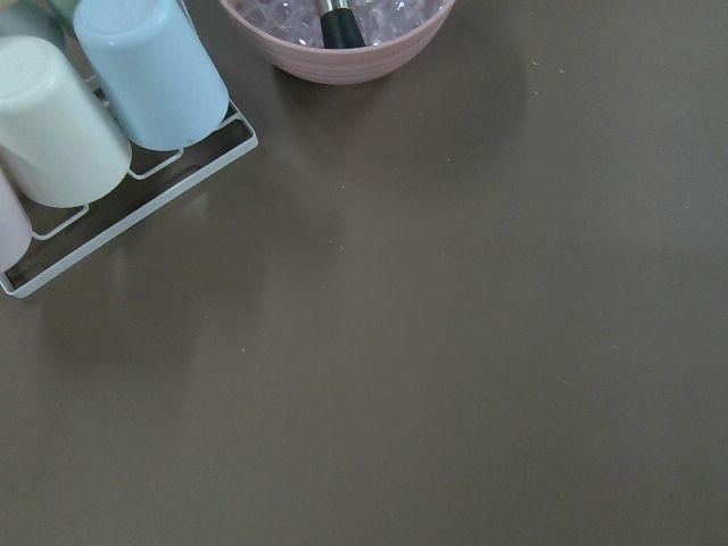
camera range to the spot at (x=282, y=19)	0.415 metres
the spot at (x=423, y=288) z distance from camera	0.419 metres
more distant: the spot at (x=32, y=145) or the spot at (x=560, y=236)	the spot at (x=560, y=236)
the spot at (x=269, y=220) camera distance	0.430 metres
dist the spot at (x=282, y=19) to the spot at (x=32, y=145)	0.213 metres
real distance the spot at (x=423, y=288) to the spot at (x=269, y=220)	0.137 metres
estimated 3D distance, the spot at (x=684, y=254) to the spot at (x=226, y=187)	0.378 metres
